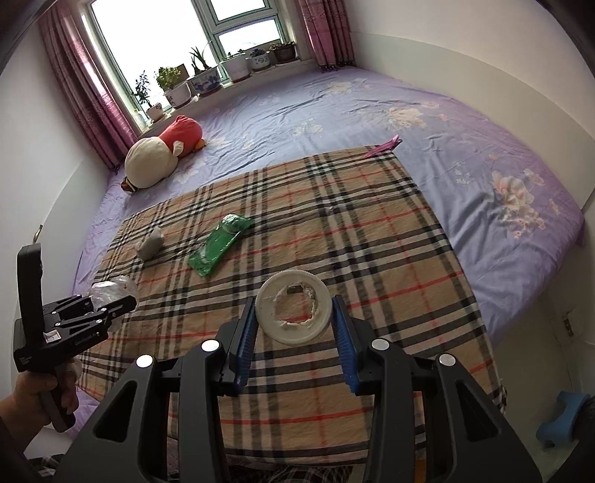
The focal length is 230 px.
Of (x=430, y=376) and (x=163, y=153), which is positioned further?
(x=163, y=153)

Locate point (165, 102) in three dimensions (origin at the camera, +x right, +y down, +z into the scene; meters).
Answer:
(-1.049, -1.134, 1.341)

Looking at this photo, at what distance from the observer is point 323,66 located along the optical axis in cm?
135.6

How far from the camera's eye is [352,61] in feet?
4.431

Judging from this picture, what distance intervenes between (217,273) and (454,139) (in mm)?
924

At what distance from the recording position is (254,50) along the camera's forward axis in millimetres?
1237

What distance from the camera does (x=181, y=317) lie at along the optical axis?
21.8 centimetres

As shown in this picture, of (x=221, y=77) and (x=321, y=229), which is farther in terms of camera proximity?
(x=221, y=77)

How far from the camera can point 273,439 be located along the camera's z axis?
0.409 feet

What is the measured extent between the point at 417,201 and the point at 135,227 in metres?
0.491

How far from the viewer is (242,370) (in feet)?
0.224

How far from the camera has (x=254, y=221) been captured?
28.1cm

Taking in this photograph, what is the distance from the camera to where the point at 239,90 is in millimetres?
1413

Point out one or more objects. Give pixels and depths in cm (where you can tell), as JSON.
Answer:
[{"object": "white plastic ring", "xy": [294, 313]}, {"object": "grey crumpled cloth", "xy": [151, 243], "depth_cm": 28.6}, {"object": "green plastic packet", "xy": [219, 247], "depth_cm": 25.7}, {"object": "bag", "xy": [112, 288], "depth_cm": 19.6}, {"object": "blanket", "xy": [372, 242], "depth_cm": 21.7}]

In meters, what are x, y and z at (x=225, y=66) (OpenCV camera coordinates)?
(-0.528, -1.319, 1.257)

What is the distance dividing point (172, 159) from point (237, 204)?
0.966 m

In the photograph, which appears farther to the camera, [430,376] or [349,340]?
[349,340]

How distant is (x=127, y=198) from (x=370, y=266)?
1357 mm
